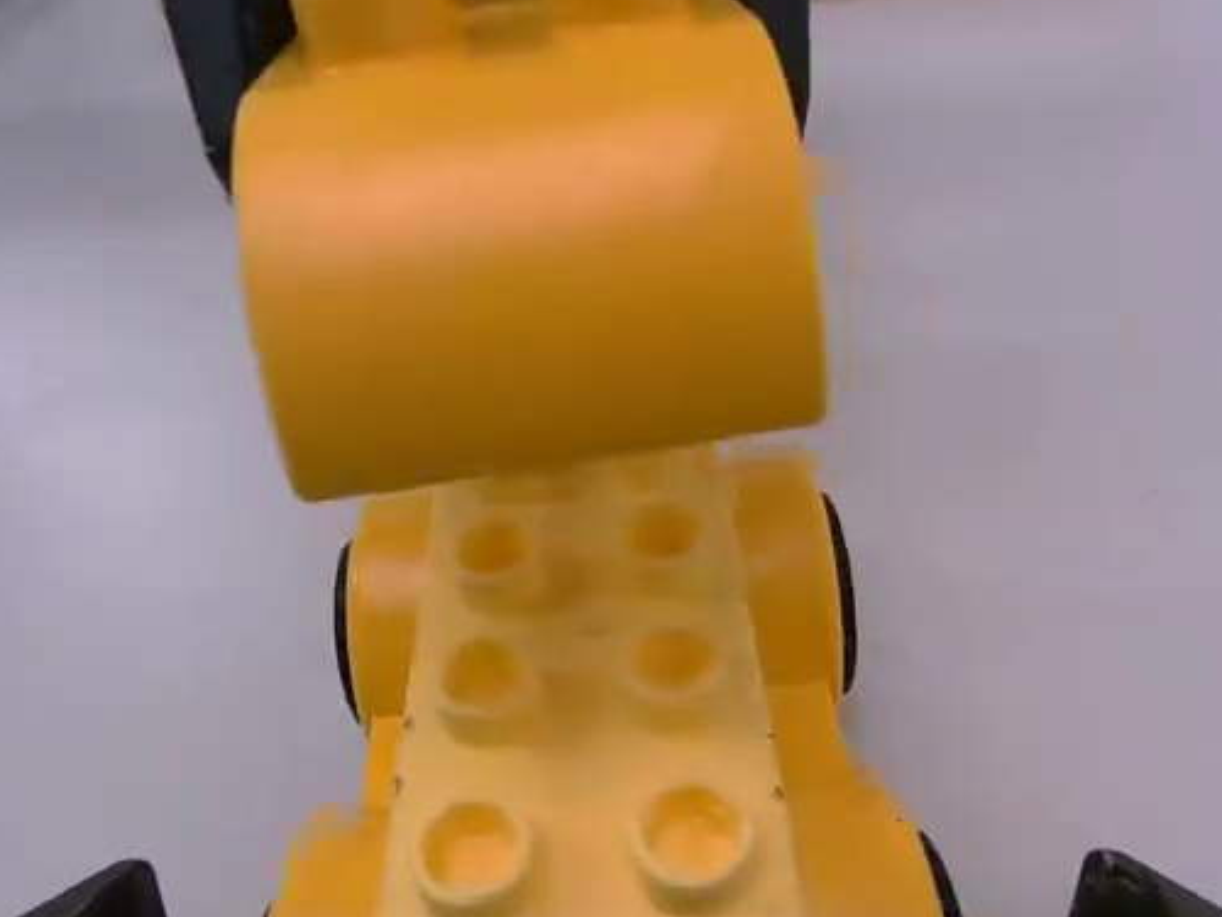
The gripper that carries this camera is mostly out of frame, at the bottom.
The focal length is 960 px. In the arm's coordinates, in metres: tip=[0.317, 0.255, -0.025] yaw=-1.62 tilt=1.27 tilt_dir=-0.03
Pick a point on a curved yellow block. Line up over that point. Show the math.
Curved yellow block: at (526, 255)
Where the gripper would land: (621, 910)
Gap right in the picture ≈ -0.001 m
Gap up in the picture ≈ 0.005 m
Picture right, in the arm's axes = (cos(yaw), sin(yaw)) = (cos(-1.62), sin(-1.62)) = (-0.049, -0.999)
Picture up, in the arm's axes = (-sin(yaw), cos(yaw)) = (0.999, -0.049)
Move = gap right · picture right + gap up · picture up = -0.001 · (-0.049, -0.999) + 0.005 · (0.999, -0.049) = (0.005, 0.001) m
Goal = tip + move = (0.317, 0.255) + (0.005, 0.001) = (0.322, 0.256) m
Distance to move = √(0.005² + 0.001²) = 0.005 m
Already lined up (within 0.02 m)? 0.005 < 0.02, so yes
